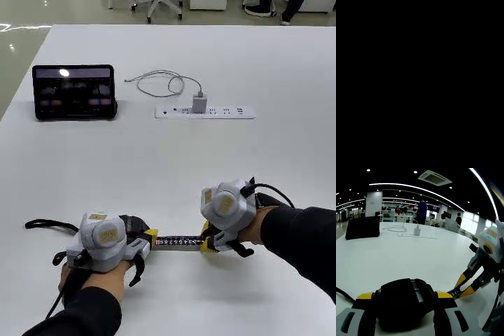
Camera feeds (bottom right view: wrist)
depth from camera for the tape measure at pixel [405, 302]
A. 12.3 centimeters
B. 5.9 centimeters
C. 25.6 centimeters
B.
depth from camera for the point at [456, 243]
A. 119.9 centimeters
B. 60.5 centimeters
B.
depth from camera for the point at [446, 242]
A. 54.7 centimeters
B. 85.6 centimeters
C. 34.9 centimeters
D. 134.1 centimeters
A.
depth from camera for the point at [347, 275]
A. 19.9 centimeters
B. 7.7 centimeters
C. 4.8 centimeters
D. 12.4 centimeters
D.
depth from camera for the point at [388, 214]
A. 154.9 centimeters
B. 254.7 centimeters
B.
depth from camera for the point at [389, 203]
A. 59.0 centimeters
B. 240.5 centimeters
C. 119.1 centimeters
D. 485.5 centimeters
D.
